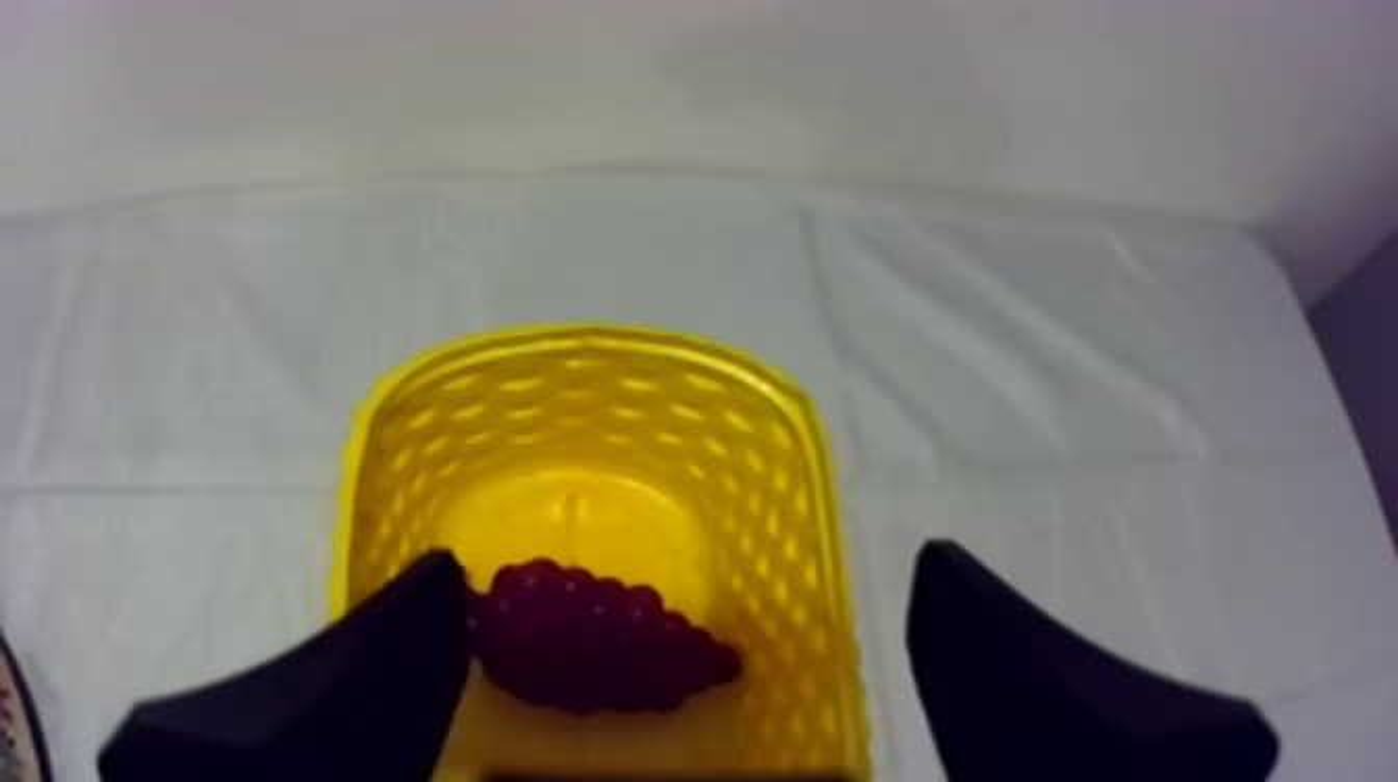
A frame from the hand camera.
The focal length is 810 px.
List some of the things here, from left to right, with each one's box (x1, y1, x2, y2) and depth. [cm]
white tablecloth: [0, 177, 1398, 782]; 46.7 cm
yellow plastic basket: [331, 324, 870, 780]; 36.9 cm
purple grape bunch: [474, 557, 743, 715]; 30.2 cm

